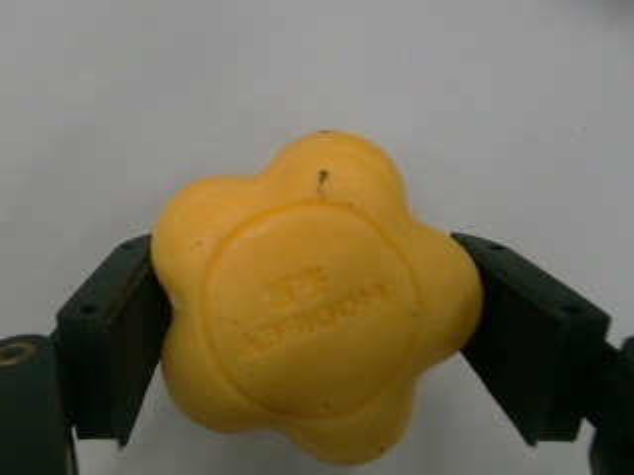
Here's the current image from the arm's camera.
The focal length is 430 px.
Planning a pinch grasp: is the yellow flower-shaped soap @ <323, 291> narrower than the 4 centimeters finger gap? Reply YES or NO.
NO
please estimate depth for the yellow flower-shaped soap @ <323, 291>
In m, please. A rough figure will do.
approx. 0.07 meters
